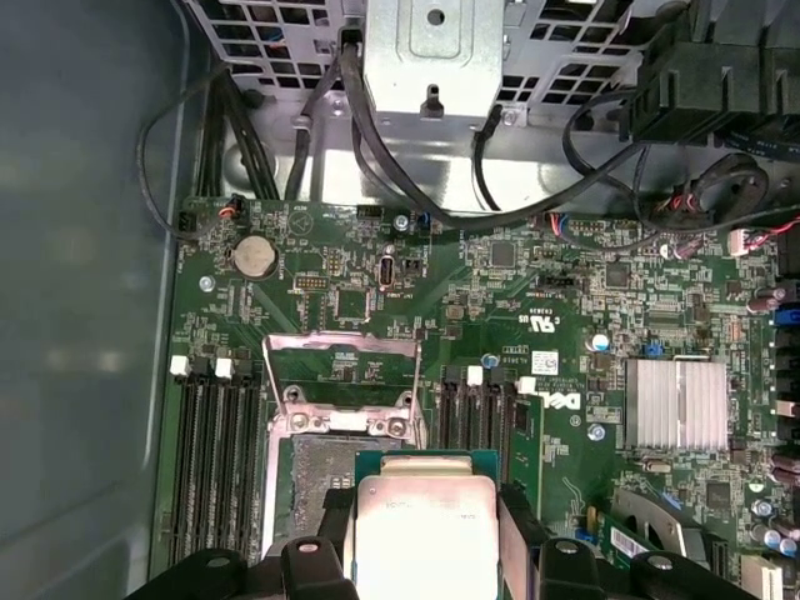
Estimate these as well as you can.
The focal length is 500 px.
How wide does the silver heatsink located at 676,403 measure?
0.05 m.

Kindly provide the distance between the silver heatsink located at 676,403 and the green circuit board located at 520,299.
0.09 m.

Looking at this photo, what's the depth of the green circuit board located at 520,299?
0.25 m.

